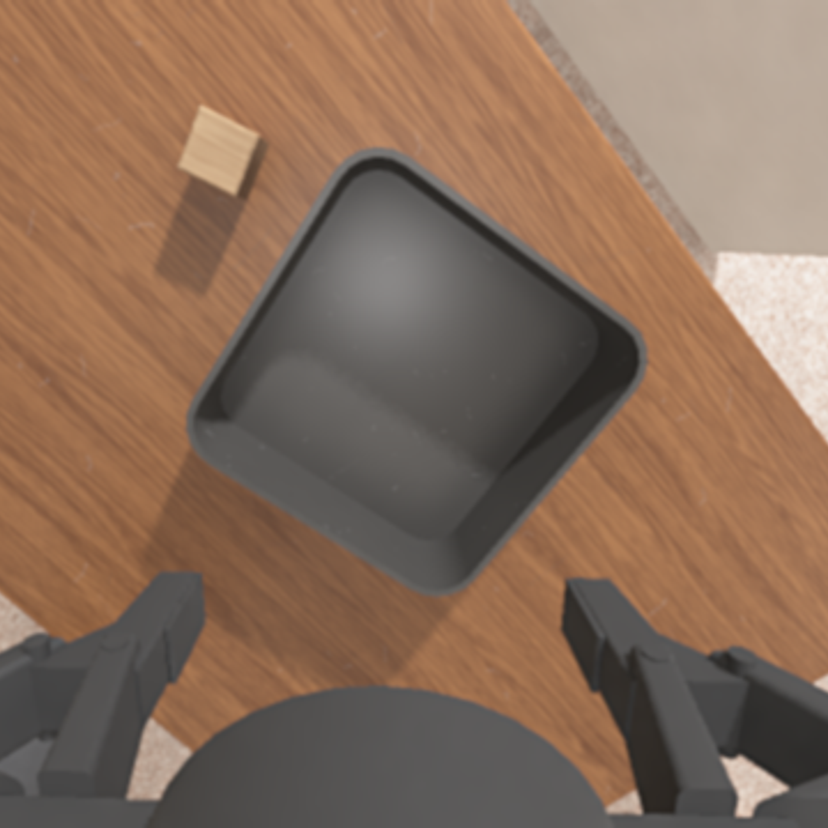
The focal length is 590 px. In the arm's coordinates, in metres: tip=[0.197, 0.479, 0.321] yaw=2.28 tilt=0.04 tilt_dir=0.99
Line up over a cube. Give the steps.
Cube: pixel (224, 152)
Where the gripper would land: (378, 373)
Offset right in the picture ≈ -0.082 m
Offset up in the picture ≈ 0.124 m
Picture right, in the arm's axes = (cos(yaw), sin(yaw)) = (cos(2.28), sin(2.28)) = (-0.651, 0.759)
Picture up, in the arm's axes = (-sin(yaw), cos(yaw)) = (-0.759, -0.651)
Move = offset right × picture right + offset up × picture up = -0.082 × (-0.651, 0.759) + 0.124 × (-0.759, -0.651) = (-0.041, -0.143) m
Target = tip + move = (0.197, 0.479) + (-0.041, -0.143) = (0.156, 0.336) m
Distance to move = √((-0.041)² + (-0.143)²) = 0.149 m
Lined up to begin with (within 0.02 m)? 0.149 ≥ 0.02, so no
